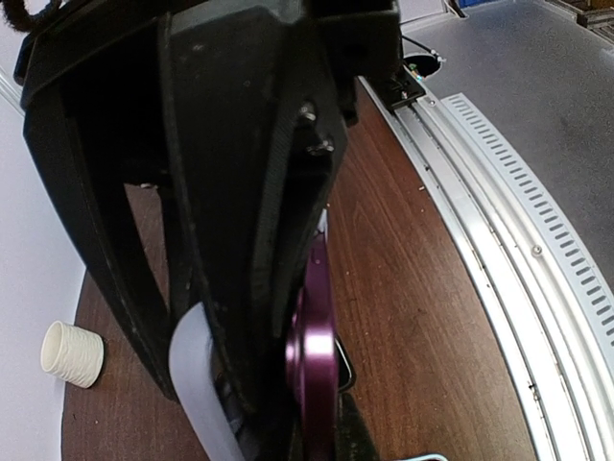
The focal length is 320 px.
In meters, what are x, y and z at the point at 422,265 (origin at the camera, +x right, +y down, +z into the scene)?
(0.110, 0.026, 0.321)

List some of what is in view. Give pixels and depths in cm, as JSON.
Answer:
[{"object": "purple phone", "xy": [314, 360], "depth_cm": 6.2}, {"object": "lavender case", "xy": [194, 379], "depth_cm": 5.9}]

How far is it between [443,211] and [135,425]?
0.486m

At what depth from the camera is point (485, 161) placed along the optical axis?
350 millimetres

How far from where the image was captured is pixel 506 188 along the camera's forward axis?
1.054 feet

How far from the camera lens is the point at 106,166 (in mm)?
61

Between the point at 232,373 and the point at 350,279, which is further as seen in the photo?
the point at 350,279

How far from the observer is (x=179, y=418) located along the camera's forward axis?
1.094ft

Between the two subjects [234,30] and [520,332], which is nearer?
[234,30]

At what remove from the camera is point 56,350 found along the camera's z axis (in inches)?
16.19

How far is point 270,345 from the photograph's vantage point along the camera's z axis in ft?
0.216

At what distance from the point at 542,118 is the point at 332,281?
360mm

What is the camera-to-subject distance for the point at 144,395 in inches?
14.61

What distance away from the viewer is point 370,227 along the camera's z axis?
37.0 cm

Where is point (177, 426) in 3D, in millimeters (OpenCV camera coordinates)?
(-171, 229, 328)

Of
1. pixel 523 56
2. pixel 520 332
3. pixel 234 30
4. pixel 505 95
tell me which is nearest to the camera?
pixel 234 30

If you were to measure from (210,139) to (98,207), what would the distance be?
1.25 inches

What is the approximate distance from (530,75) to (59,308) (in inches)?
39.21
